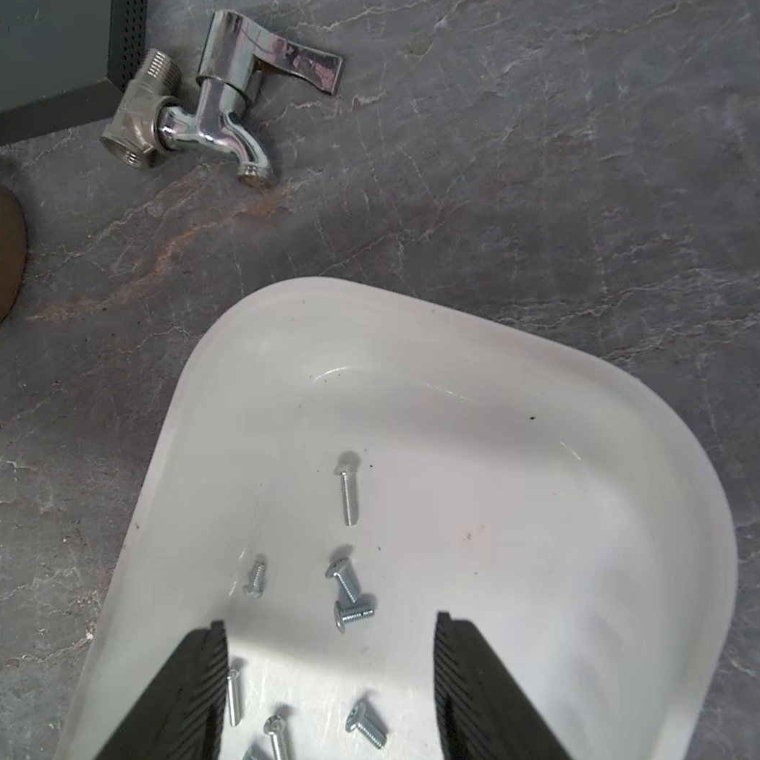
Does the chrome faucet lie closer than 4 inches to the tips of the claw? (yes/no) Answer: No
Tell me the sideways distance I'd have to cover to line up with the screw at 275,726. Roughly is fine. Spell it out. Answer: One inch to the left
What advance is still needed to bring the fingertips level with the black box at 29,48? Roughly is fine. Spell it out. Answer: Ten inches
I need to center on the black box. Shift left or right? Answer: Left
